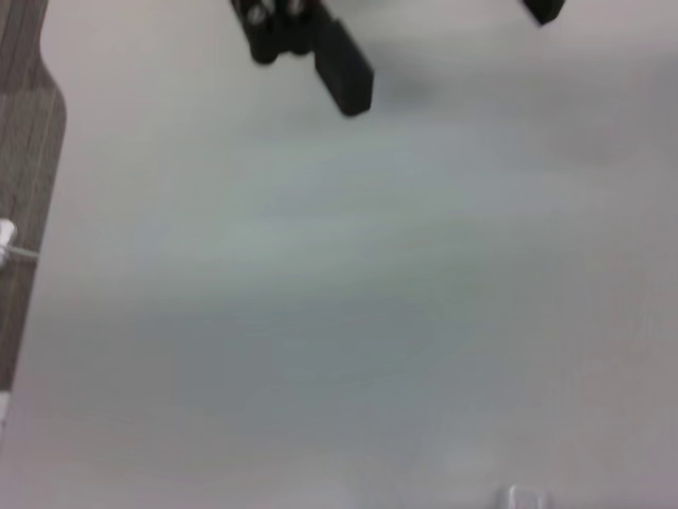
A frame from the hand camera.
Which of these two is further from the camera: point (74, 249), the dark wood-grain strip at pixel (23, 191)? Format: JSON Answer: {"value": "dark wood-grain strip at pixel (23, 191)"}
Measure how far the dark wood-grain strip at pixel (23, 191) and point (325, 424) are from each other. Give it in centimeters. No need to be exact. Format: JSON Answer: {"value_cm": 124}
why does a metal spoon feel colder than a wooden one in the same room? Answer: metal conducts heat away from your hand faster than wood does.
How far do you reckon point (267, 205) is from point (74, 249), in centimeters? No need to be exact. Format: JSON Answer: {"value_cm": 8}
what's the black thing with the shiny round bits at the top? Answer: probably part of the robot's gripper
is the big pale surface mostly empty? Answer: yes, most of it is bare.
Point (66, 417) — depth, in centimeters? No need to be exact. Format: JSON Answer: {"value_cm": 23}
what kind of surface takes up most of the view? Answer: a smooth, pale, slightly shiny surface
